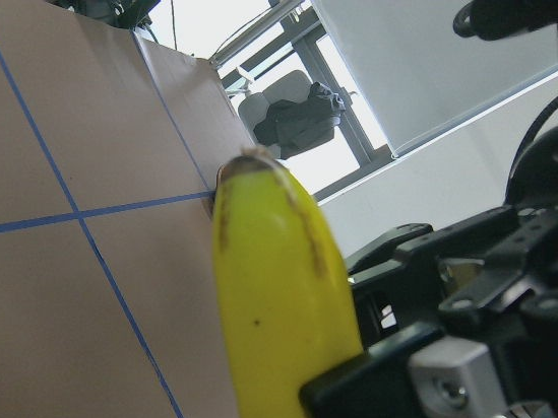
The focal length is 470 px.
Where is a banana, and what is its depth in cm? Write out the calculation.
Pixel: (284, 289)
Endpoints: (224, 333), (353, 310)
Size in the image = √((353 - 224)² + (333 - 310)²) = 131 px
Actual size ≈ 3.6 cm
Depth = focal length × actual size / size in the image = 470 × 3.6 / 131 = 12.9 cm
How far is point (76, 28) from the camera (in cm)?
86.3
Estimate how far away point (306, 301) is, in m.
0.12
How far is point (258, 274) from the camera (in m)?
0.13
